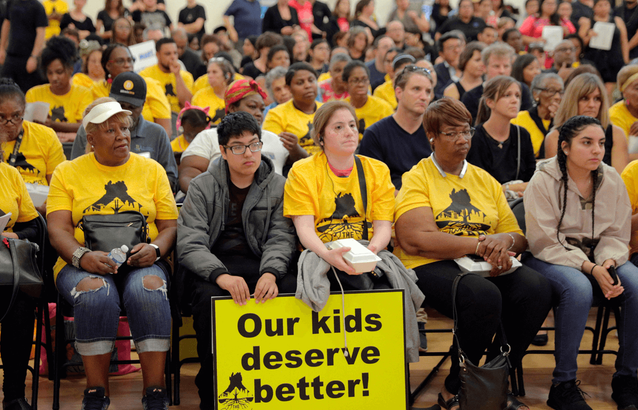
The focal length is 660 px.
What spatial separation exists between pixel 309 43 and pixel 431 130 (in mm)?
5903

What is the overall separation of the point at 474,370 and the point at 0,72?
631 centimetres

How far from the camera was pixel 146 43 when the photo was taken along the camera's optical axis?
582 cm

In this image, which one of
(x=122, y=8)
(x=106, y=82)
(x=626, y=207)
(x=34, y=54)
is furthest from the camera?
(x=122, y=8)

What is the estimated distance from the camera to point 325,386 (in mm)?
2795

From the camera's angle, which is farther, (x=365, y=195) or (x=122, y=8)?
(x=122, y=8)

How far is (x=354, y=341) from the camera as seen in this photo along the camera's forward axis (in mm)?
2823

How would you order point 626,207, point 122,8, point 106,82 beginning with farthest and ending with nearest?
point 122,8 → point 106,82 → point 626,207

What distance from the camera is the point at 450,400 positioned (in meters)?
2.94

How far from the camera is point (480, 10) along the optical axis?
1041cm

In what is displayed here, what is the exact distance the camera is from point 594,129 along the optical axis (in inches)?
125

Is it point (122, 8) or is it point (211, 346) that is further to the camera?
point (122, 8)

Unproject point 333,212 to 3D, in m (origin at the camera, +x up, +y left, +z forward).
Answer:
(-0.03, -0.07, 3.09)

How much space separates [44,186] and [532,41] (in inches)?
300

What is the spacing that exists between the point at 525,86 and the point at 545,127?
79 cm

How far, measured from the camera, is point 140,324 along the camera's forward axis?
2755 mm

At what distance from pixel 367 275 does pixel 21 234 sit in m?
1.58

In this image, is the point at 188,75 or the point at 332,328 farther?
the point at 188,75

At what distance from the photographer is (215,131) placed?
3.95 m

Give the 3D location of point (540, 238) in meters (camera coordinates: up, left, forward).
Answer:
(-0.16, -1.07, 3.22)

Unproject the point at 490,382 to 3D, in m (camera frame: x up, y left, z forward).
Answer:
(-0.74, -0.72, 2.79)

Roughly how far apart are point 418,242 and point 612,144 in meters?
1.86

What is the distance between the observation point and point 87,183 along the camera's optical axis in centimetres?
297
